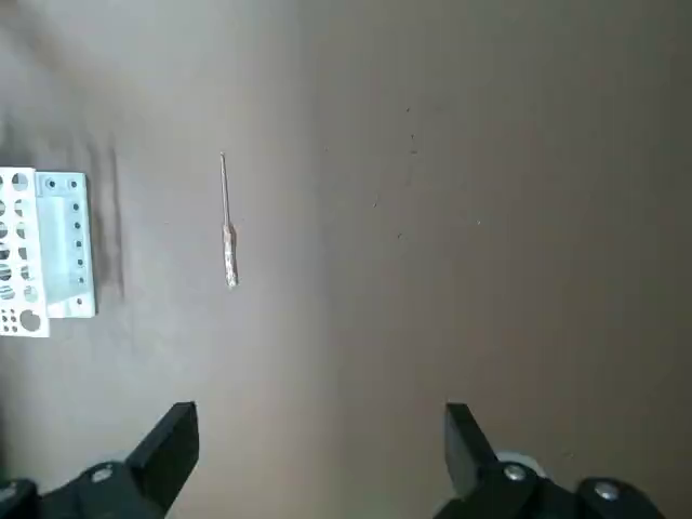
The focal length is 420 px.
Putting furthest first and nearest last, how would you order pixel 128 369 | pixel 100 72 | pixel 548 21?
1. pixel 128 369
2. pixel 100 72
3. pixel 548 21

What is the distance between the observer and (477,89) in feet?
1.798

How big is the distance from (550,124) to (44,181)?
70.8cm

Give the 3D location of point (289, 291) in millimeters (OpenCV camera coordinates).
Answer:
(-85, 44, 612)

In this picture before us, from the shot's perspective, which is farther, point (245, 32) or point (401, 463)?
point (401, 463)

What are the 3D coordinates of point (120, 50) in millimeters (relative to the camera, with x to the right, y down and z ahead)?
(-318, -296, 581)

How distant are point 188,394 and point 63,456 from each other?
0.254 metres

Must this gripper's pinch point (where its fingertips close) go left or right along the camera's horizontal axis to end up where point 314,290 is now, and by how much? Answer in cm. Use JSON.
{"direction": "left", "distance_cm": 4.0}

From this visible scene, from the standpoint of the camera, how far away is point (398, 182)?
0.575 meters

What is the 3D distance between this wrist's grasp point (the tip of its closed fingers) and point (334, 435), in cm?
52.9

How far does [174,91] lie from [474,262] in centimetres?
48.2

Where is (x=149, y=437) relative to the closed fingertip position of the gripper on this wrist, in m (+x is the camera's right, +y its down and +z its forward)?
(-0.045, -0.007, -0.042)

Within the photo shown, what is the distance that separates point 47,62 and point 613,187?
80.5cm

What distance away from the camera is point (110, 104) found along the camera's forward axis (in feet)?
1.948

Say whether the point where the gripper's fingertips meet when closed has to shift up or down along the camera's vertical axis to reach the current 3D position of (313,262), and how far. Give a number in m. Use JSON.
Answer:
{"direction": "up", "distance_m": 0.053}

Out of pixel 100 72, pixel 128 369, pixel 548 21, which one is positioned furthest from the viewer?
pixel 128 369

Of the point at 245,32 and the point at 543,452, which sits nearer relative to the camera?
the point at 245,32

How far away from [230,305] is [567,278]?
1.578 feet

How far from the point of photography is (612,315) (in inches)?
22.71

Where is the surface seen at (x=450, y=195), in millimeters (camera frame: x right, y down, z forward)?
(140, -90, 571)

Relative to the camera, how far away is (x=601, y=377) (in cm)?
59.1

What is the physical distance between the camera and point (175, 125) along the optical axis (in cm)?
59.0

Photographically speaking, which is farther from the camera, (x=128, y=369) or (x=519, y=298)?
(x=128, y=369)

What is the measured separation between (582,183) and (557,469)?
0.419m

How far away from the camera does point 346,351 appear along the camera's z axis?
24.34 inches

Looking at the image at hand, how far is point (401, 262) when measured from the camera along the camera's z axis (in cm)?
59.1

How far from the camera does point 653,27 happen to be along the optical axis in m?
0.519
